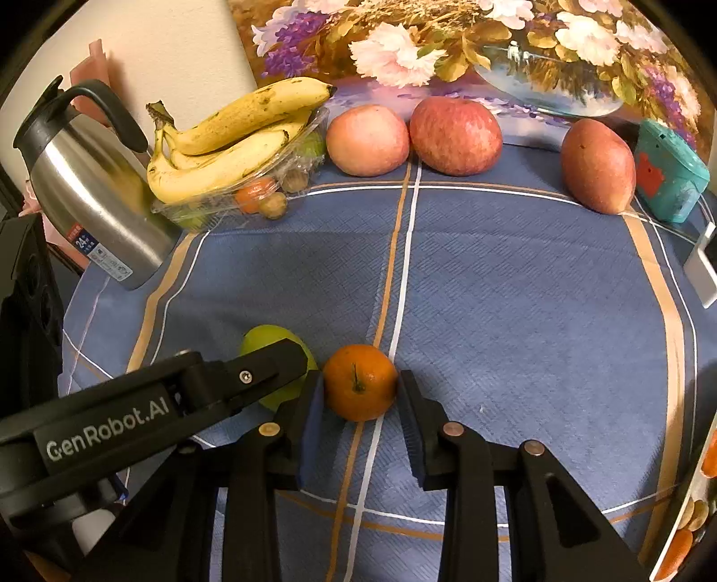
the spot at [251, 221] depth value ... 23.6 centimetres
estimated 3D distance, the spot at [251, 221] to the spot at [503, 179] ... 23.0 centimetres
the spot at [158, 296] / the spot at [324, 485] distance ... 23.8 centimetres
